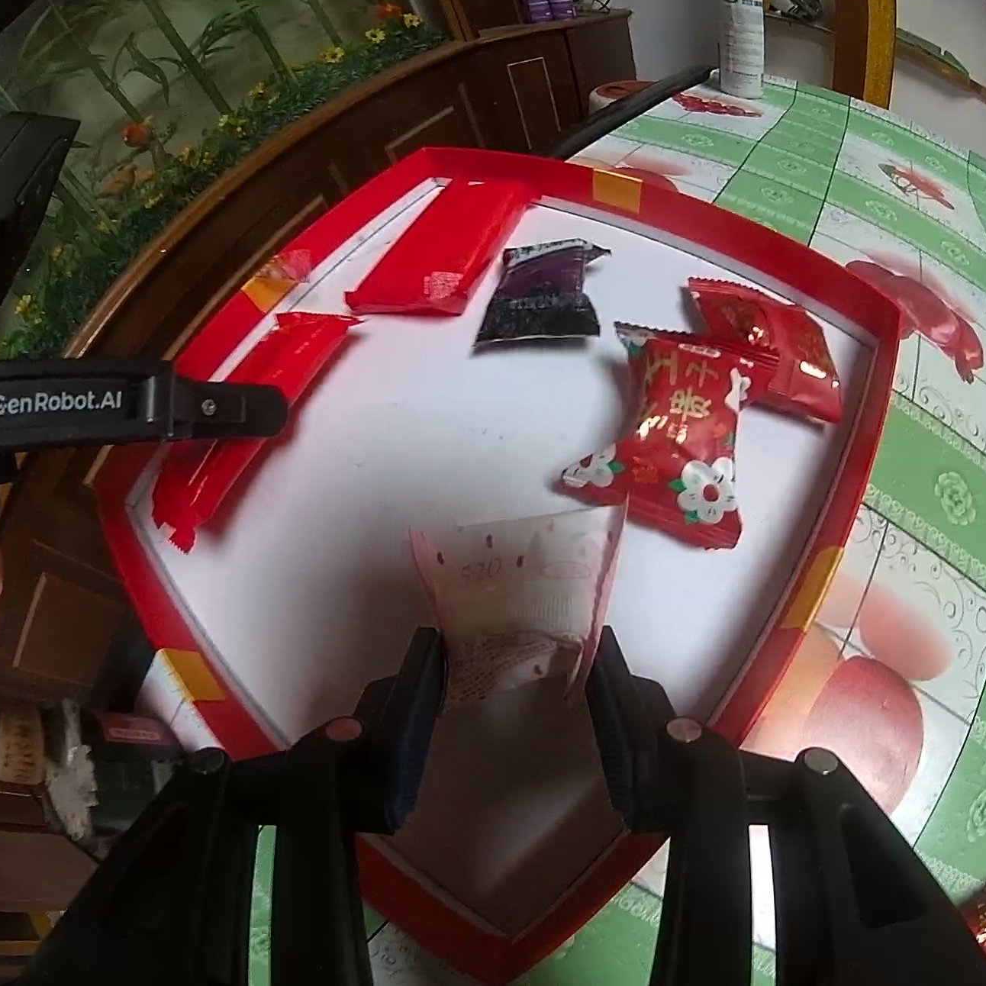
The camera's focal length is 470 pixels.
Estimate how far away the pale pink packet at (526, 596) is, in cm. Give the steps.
Actual size ≈ 4.0 cm
Edges: (517, 519), (536, 679)
Apparent size = √((536 - 517)² + (679 - 519)²) = 161 px
Depth = focal length × actual size / apparent size = 470 × 4.0 / 161 = 11.7 cm
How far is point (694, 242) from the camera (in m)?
0.168
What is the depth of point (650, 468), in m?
0.117
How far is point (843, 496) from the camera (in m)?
0.112
